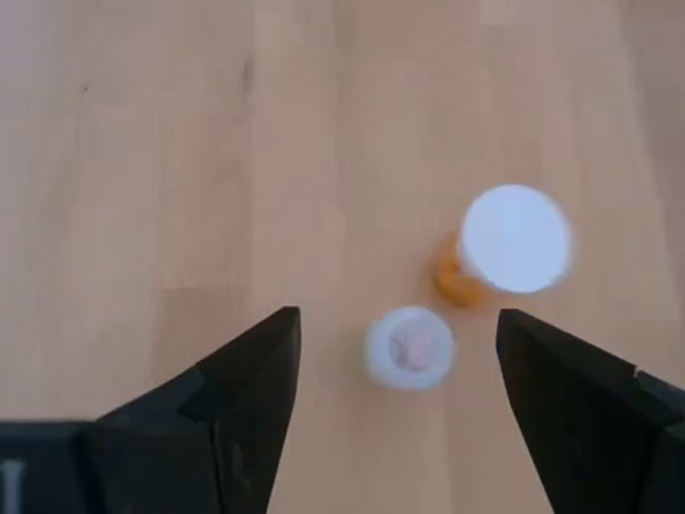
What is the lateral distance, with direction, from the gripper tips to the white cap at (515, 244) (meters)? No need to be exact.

right 0.05m

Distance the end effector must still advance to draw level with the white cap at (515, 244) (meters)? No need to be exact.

0.08m

